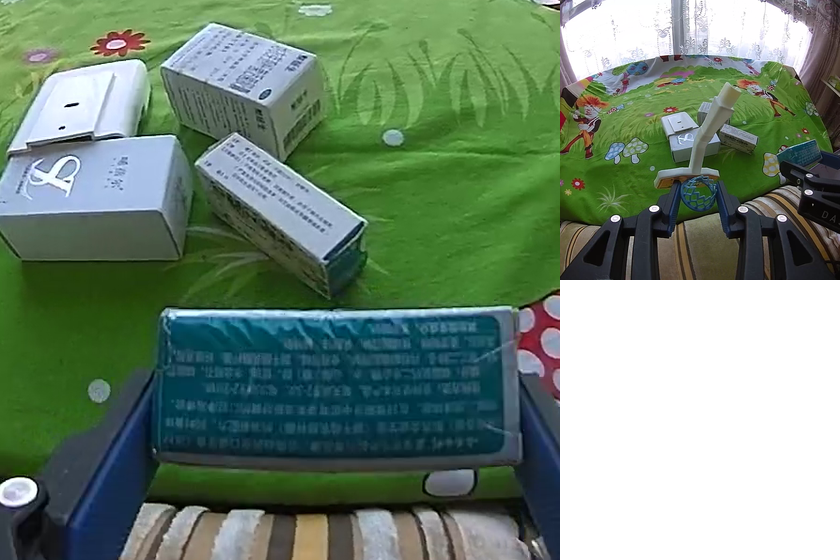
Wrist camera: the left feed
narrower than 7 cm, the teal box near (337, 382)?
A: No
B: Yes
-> B
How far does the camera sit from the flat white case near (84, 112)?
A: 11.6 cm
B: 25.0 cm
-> B
